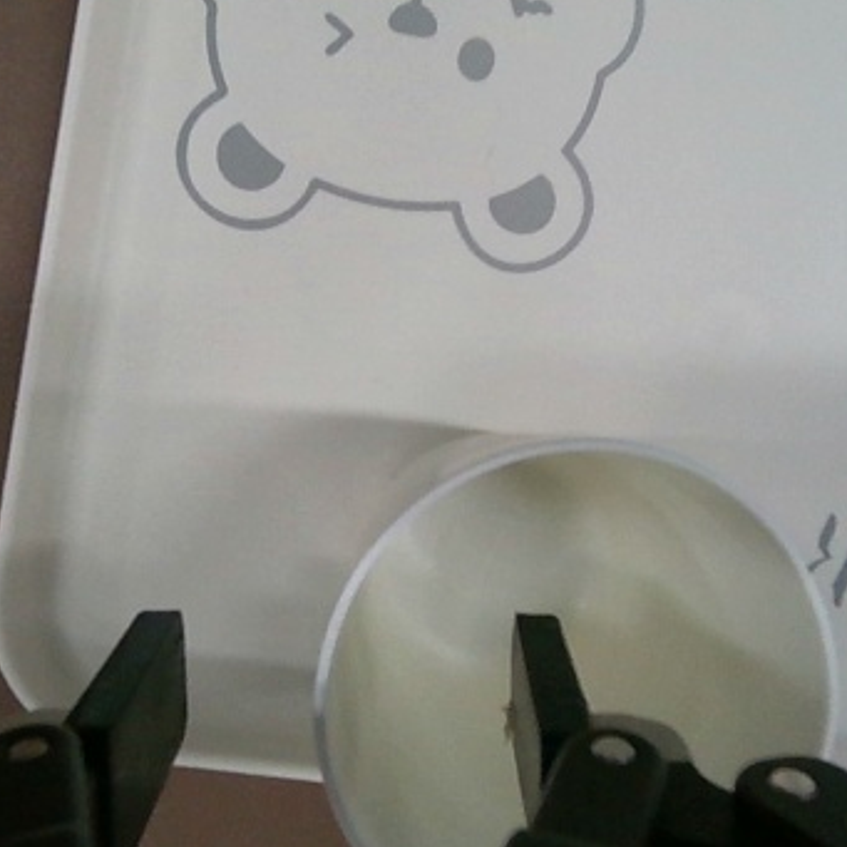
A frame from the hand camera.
I need the distance between the fingertips and the white cup near (x=686, y=607).
A: 39 mm B: 80 mm C: 19 mm

B

What's the straight-line gap from fingertip to the tray near (x=505, y=108)?
A: 129 mm B: 82 mm C: 52 mm

A

